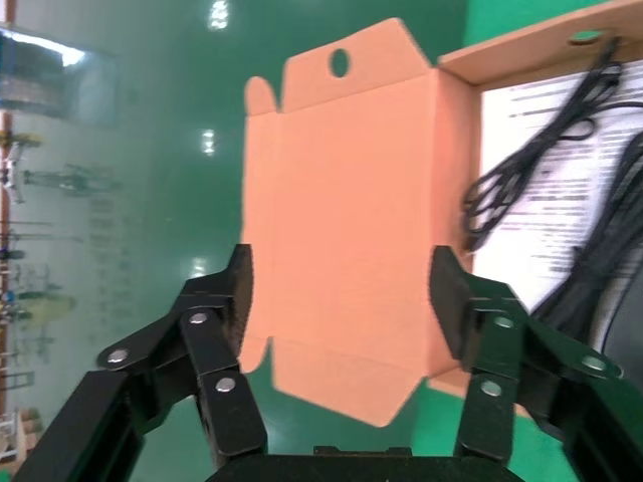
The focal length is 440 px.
> Locate the lid with one point.
<343, 201>
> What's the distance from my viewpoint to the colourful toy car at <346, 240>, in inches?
This image doesn't seem to have a colourful toy car in it.
